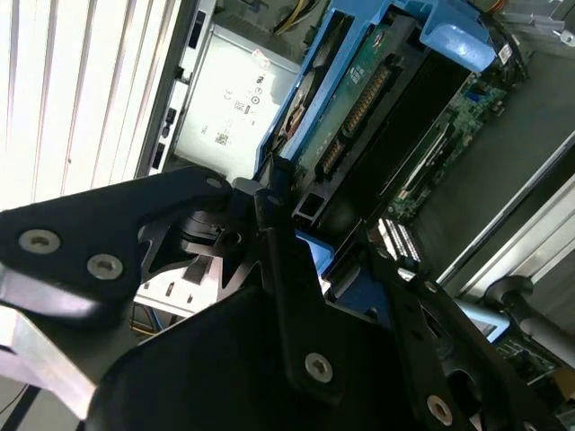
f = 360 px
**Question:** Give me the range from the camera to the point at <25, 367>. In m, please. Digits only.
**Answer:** 0.072

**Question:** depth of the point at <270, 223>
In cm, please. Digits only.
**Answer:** 10.2

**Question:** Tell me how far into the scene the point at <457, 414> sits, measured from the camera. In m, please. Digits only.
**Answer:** 0.070

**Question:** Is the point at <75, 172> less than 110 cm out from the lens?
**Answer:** yes

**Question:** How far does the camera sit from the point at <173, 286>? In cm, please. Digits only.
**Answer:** 63.8

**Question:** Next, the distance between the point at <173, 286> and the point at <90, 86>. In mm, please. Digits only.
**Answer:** 352

